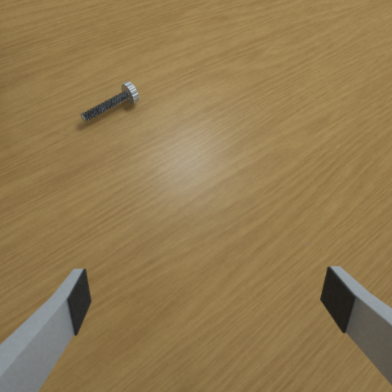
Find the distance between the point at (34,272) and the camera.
0.184m
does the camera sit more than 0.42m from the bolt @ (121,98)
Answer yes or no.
No
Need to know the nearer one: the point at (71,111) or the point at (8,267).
The point at (8,267)
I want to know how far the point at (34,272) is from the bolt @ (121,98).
0.156m
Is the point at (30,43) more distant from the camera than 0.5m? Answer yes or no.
No
